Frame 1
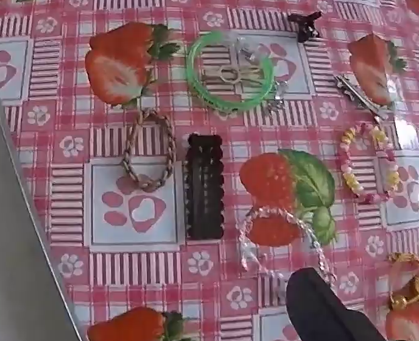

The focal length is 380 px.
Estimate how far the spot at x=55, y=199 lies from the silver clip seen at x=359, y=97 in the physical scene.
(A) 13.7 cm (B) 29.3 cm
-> (B)
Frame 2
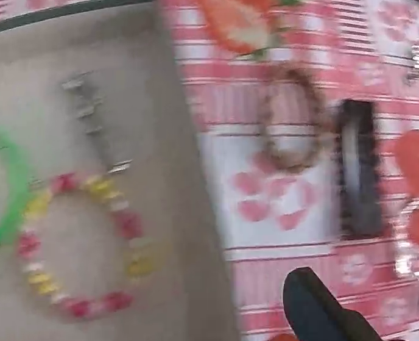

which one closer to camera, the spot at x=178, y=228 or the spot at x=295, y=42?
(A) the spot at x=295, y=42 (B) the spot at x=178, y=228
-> (B)
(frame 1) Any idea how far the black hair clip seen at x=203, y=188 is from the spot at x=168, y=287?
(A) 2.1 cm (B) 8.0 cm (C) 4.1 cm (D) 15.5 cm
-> (B)
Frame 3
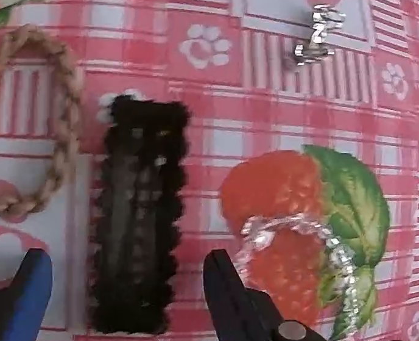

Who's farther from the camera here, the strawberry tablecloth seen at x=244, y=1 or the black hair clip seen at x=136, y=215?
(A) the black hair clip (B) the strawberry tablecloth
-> (B)
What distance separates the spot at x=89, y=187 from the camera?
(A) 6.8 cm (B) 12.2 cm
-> (B)
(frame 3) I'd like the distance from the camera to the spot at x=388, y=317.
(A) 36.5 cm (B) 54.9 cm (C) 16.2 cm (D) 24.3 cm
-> (C)
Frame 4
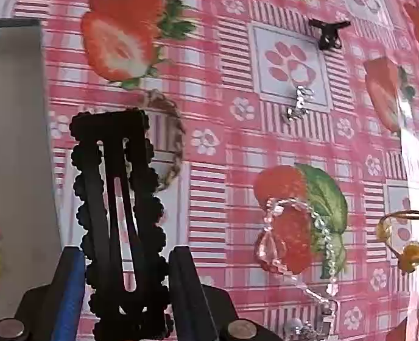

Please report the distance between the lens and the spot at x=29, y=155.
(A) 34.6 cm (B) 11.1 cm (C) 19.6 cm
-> (C)
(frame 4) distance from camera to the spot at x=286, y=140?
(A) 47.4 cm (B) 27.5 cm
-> (B)
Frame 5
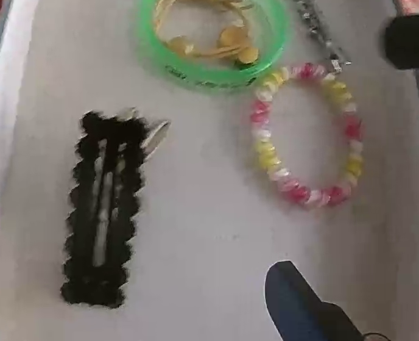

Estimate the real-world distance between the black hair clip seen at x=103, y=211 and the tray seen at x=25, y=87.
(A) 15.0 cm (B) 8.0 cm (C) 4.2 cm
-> (B)
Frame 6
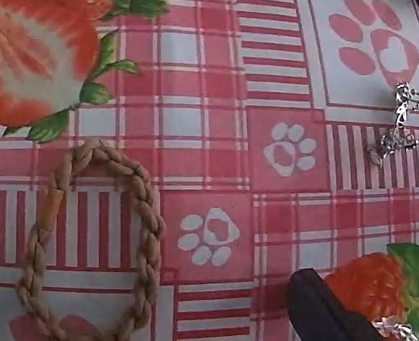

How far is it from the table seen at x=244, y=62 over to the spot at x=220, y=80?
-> 1.2 cm
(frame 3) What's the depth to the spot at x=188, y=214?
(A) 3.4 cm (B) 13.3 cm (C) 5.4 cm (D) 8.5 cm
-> (B)
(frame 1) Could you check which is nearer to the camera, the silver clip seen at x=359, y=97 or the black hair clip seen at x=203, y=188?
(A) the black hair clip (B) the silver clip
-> (A)
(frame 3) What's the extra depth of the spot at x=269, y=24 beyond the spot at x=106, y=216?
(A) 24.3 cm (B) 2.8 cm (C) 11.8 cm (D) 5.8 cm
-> (B)
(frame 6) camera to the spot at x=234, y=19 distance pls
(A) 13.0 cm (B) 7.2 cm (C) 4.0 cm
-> (A)
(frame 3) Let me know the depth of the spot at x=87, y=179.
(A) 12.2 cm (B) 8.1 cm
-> (A)
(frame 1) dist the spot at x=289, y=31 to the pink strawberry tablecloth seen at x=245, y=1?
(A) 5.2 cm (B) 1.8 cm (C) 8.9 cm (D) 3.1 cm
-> (A)
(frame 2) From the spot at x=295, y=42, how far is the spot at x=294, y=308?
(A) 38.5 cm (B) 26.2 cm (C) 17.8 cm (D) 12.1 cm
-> (C)
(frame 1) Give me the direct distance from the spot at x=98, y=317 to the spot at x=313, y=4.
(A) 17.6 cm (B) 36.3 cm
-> (B)
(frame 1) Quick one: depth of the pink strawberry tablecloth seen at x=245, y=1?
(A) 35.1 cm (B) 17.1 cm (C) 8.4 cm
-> (A)
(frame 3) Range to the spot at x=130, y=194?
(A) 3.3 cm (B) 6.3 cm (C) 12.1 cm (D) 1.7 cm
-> (C)
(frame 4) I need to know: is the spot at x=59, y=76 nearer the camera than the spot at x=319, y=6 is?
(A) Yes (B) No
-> (A)
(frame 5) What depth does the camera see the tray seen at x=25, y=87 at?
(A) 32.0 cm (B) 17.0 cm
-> (B)
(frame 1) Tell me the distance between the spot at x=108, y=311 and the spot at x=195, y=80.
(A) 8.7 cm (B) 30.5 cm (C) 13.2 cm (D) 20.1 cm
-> (D)
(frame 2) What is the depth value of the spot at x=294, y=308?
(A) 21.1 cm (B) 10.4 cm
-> (B)
